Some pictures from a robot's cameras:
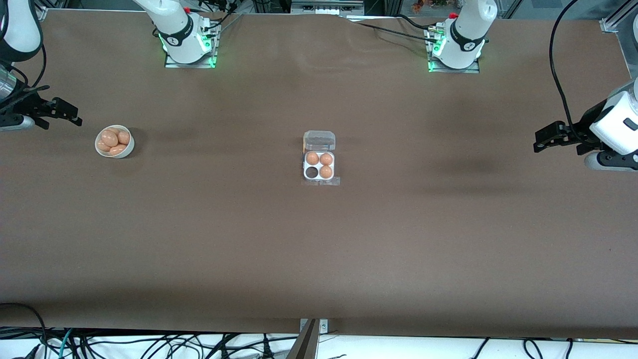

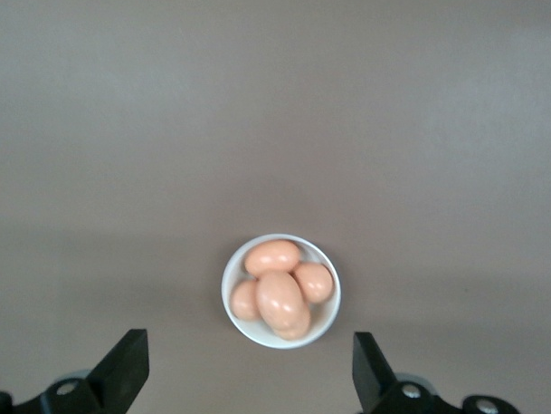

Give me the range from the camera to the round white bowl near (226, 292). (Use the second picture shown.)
14.2 inches
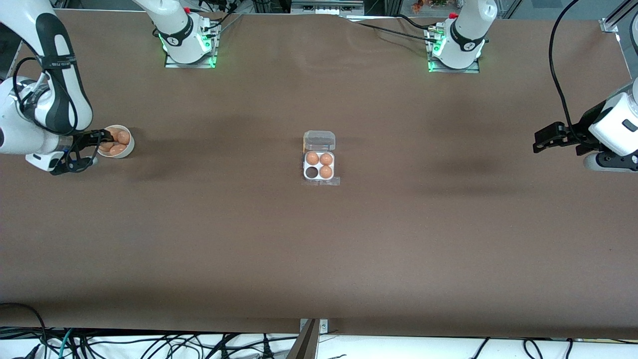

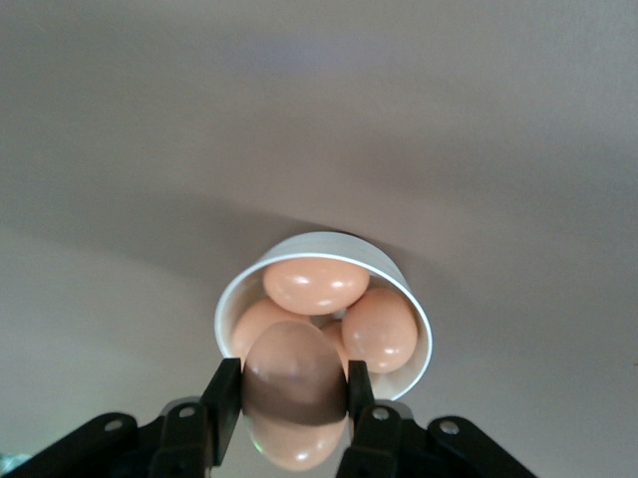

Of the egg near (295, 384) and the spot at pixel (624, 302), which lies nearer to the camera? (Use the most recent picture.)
The egg near (295, 384)
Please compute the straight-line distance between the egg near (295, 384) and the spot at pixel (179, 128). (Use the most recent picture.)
5.9 inches
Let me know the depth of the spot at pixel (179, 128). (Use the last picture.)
8.3 inches
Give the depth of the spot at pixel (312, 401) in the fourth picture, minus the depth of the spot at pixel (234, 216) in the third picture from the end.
-10.2 inches
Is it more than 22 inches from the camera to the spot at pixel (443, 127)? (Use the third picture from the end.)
No
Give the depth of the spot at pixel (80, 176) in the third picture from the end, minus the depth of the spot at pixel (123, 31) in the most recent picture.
8.4 inches
